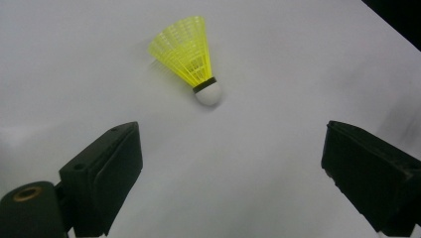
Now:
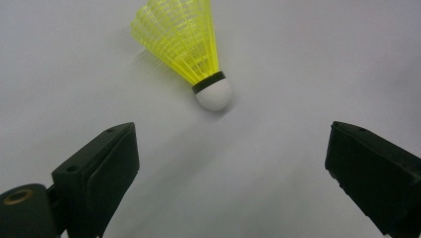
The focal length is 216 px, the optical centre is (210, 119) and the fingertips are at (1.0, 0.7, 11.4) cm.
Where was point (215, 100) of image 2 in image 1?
[210, 98]
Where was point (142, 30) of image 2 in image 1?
[157, 48]
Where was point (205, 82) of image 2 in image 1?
[202, 84]
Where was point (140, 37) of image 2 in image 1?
[155, 53]
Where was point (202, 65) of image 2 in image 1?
[199, 73]
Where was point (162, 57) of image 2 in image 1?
[170, 66]
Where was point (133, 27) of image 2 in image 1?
[151, 46]
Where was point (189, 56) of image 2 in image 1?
[190, 66]
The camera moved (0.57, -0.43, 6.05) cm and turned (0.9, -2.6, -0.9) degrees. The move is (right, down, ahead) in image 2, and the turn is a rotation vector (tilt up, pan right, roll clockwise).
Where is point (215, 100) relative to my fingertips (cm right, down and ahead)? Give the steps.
Match in image 1: (210, 98)
Lens distortion: small
Without the rotation = (210, 98) rotated by (-0.9, 2.6, 0.9) degrees = (220, 101)
Shift in x = 220 - 215 = 5 px, too small to triangulate
Estimated depth ≈ 15.4 cm
Right of the camera = (x - centre x) × depth / focal length = (215 - 210) × 15.4 / 216 = 0.4 cm
Down from the camera = (y - centre y) × depth / focal length = (100 - 119) × 15.4 / 216 = -1.4 cm
Offset = (right, down, depth) - fingertips = (0.4, -1.4, 15.4) - (1.0, 0.7, 11.4) = (-0.6, -2.1, 4.0) cm
Between the fingers? no
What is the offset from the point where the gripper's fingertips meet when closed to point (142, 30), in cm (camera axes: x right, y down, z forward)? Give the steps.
Match in image 1: (157, 48)
Lens distortion: small
Without the rotation = (157, 48) rotated by (-0.9, 2.6, 0.9) degrees = (169, 52)
Shift in x = 169 - 142 = 27 px
Pixels from centre = 169 - 210 = -41 px
Depth = (focal length × move right - pixels from centre × move ahead) / shift = (216 × 0.57 - (-41) × 6.05) / 27 = (123.12 - (-248.05)) / 27 = 371.17 / 27 = 13.7 cm
Right of the camera = (x - centre x) × depth / focal length = (142 - 210) × 13.7 / 216 = -4.3 cm
Down from the camera = (y - centre y) × depth / focal length = (30 - 119) × 13.7 / 216 = -5.6 cm
Offset = (right, down, depth) - fingertips = (-4.3, -5.6, 13.7) - (1.0, 0.7, 11.4) = (-5.3, -6.3, 2.3) cm
Between the fingers? no
